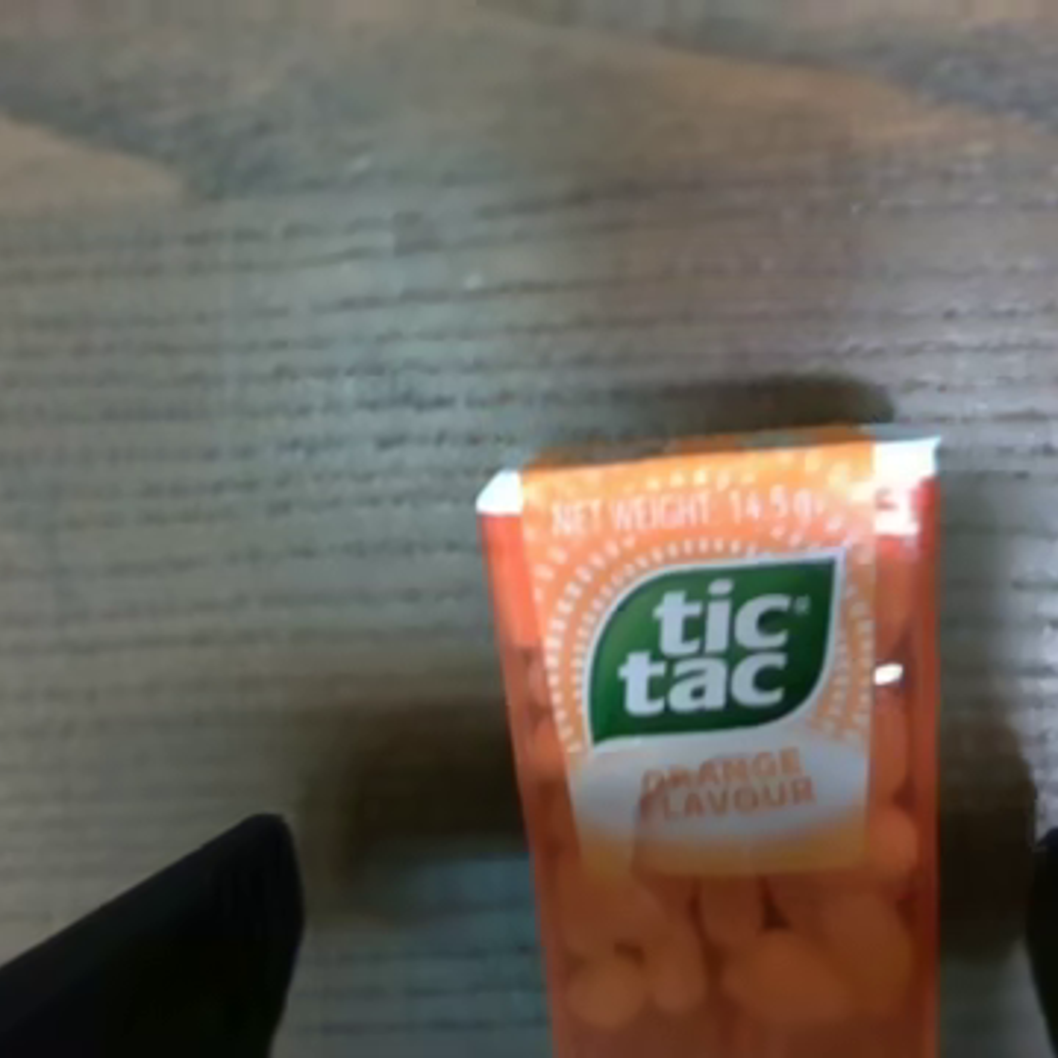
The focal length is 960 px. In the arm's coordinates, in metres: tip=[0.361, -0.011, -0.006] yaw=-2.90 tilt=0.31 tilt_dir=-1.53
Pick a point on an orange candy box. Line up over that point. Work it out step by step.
Orange candy box: at (727, 736)
Going straight down, the gripper lands at: (645, 883)
Gap right in the picture: about 0.007 m
Gap up in the picture: about 0.021 m
Picture right, in the arm's axes = (cos(yaw), sin(yaw)) = (cos(-2.90), sin(-2.90)) = (-0.971, -0.239)
Picture up, in the arm's axes = (-sin(yaw), cos(yaw)) = (0.239, -0.971)
Move = gap right * picture right + gap up * picture up = 0.007 * (-0.971, -0.239) + 0.021 * (0.239, -0.971) = (-0.002, -0.022) m
New position = tip + move = (0.361, -0.011) + (-0.002, -0.022) = (0.359, -0.033) m
Distance to move = sqrt((-0.002)^2 + (-0.022)^2) = 0.022 m
Lined up already (within 0.02 m)? 0.022 >= 0.02, so no
